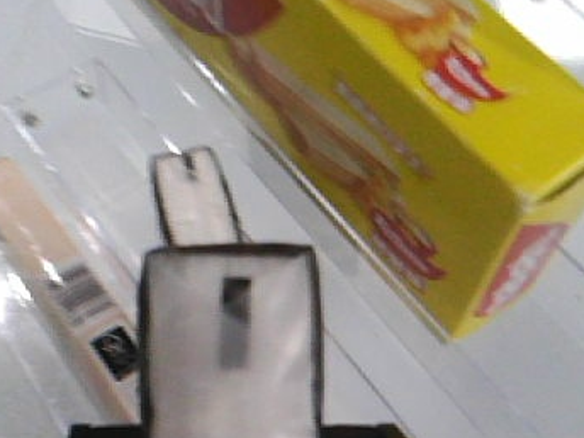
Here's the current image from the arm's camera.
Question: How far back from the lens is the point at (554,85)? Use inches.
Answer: About 8.8 inches.

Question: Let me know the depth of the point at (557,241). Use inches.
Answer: About 9.9 inches.

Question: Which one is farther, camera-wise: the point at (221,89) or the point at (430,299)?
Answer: The point at (221,89).

